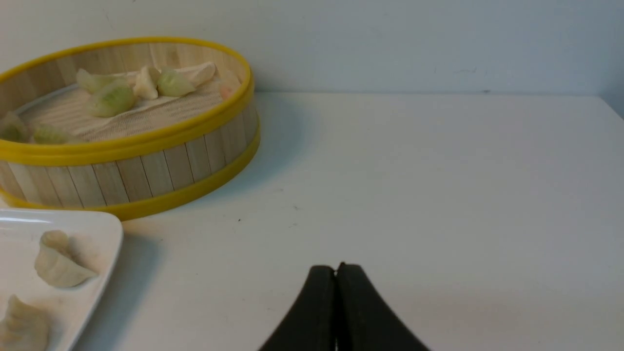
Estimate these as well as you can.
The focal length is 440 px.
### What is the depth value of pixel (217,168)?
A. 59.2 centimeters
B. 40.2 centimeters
B

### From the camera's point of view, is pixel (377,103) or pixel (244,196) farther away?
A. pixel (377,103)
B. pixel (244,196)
A

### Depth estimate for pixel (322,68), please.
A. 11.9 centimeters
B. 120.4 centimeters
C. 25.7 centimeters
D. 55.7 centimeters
D

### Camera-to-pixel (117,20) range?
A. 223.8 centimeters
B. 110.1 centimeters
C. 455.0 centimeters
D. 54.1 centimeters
D

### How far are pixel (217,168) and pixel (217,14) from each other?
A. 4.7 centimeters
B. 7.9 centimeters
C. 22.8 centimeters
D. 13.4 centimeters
C

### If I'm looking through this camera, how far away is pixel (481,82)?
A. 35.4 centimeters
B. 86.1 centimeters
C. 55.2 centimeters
C

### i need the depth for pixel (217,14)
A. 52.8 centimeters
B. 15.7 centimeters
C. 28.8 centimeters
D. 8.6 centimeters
A

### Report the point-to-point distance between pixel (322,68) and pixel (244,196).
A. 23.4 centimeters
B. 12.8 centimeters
A

